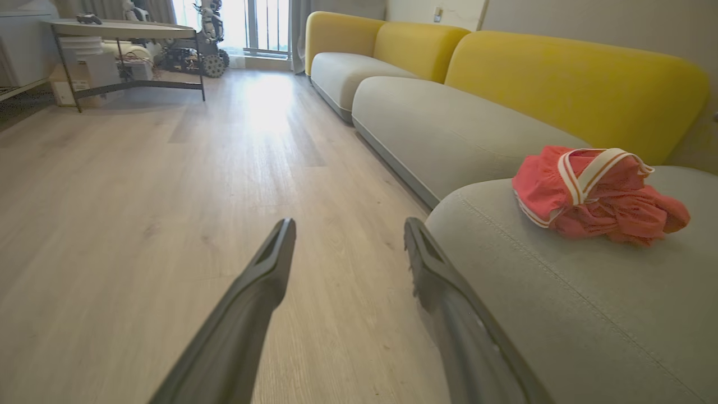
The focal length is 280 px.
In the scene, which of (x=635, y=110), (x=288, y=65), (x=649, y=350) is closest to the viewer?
(x=649, y=350)

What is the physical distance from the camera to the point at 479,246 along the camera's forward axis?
1.528 ft

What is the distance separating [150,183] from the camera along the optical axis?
1.025 metres

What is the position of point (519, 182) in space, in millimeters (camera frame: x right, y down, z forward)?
(271, -18, 451)

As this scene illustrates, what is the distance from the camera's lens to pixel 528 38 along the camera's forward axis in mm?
1244

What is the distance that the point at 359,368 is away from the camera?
0.555 meters

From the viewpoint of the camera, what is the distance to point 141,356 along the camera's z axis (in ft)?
1.712

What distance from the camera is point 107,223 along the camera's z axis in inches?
32.26

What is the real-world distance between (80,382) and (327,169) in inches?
39.82

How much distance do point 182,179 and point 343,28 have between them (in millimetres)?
2130

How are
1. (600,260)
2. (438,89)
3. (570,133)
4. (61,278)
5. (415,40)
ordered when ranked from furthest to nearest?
(415,40) → (438,89) → (570,133) → (61,278) → (600,260)

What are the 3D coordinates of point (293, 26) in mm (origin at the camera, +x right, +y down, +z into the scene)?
(-727, -1916, 3107)

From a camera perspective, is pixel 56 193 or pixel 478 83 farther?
pixel 478 83

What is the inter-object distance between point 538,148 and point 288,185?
89.2 cm

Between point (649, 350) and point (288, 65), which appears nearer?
point (649, 350)

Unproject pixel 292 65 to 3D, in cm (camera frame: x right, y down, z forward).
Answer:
(-77.0, -153.7, 327.8)

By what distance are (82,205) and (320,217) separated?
2.578ft

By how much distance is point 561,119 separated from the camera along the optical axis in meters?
1.063

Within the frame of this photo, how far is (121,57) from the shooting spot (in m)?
1.948

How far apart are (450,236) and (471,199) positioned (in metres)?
0.082

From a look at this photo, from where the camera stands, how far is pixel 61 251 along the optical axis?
703 millimetres

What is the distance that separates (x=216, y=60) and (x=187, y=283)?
2697mm

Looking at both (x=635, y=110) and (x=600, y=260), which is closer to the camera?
(x=600, y=260)
